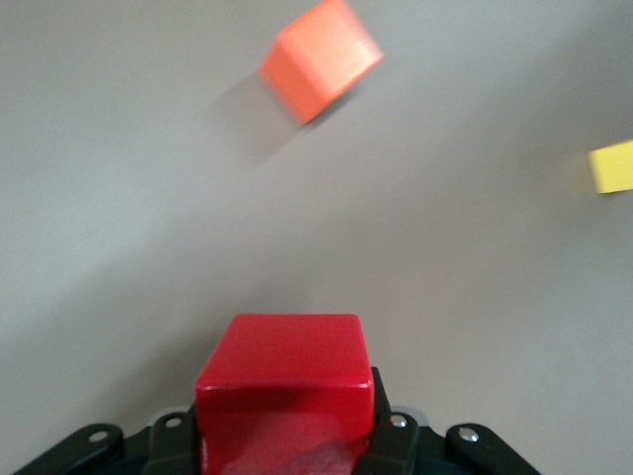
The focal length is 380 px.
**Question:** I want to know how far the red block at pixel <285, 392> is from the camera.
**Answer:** 106 mm

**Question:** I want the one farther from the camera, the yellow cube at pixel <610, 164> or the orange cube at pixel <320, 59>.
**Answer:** the yellow cube

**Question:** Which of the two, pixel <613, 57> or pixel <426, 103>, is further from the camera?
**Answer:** pixel <613, 57>

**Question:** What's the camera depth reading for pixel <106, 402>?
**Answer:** 220 mm

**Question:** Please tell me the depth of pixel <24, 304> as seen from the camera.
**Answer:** 207 mm

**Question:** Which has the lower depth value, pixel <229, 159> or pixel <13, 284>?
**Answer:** pixel <13, 284>

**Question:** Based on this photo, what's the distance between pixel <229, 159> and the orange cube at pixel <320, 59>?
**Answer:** 87 mm

